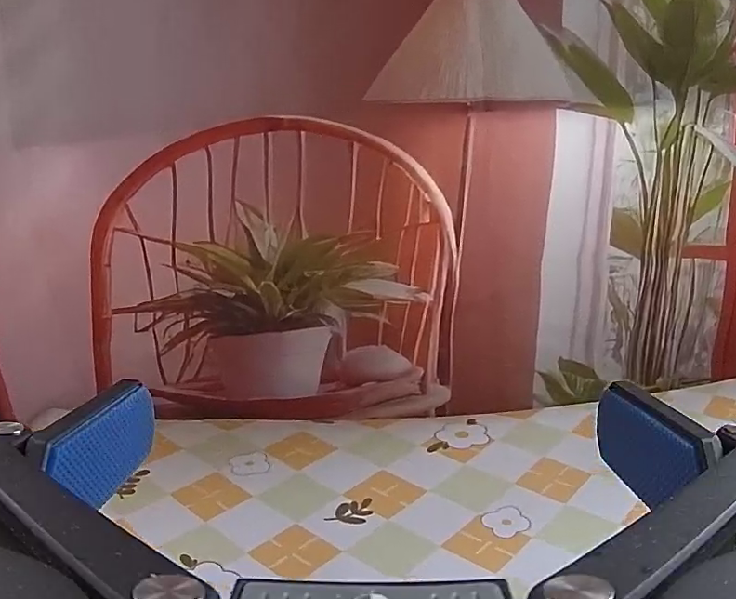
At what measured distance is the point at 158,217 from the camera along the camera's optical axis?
68.8 cm

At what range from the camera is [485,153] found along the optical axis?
74.7 cm

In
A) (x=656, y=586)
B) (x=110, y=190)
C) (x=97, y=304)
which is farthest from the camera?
(x=97, y=304)

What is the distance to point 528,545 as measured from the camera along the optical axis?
55.7cm

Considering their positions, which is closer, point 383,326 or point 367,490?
point 367,490

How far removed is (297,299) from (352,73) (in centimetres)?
25.7

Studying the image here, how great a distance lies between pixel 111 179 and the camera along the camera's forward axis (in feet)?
2.15

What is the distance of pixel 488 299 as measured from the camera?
2.743 ft

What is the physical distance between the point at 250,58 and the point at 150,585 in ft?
2.09

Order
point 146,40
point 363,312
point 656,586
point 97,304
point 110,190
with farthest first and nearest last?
point 363,312 → point 97,304 → point 110,190 → point 146,40 → point 656,586

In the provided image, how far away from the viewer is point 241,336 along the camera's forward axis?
78.8cm

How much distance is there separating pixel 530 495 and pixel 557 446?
0.09 metres

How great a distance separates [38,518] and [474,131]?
0.71 m

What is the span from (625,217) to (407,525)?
480 mm

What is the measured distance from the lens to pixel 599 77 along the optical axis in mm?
745

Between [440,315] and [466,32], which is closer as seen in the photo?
[466,32]

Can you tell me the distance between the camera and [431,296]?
0.82 metres

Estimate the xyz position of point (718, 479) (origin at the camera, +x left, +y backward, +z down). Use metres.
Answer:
(-0.047, -0.084, 0.025)

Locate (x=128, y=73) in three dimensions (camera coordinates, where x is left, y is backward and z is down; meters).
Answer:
(0.230, -0.612, -0.212)

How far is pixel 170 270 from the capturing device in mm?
722

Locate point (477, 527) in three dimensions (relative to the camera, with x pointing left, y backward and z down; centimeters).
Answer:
(-9.4, -58.3, 20.1)

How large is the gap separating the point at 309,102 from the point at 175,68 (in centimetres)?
13.9
